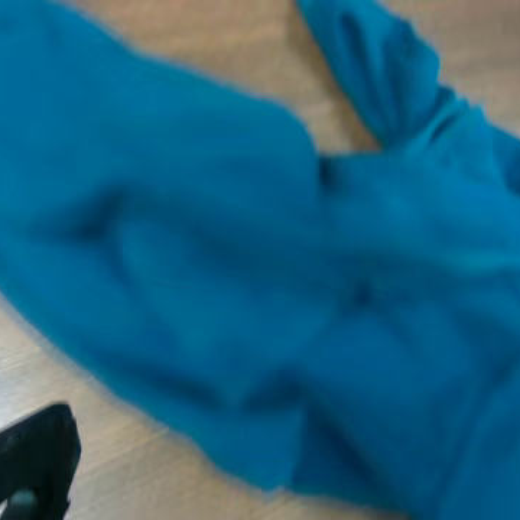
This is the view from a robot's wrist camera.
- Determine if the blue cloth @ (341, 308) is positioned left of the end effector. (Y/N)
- N
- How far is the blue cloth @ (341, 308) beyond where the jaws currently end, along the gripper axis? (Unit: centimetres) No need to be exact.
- About 13 centimetres along the axis.
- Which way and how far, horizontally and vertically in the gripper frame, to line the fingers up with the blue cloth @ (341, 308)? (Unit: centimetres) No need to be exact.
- It's 2 centimetres right and 5 centimetres down.
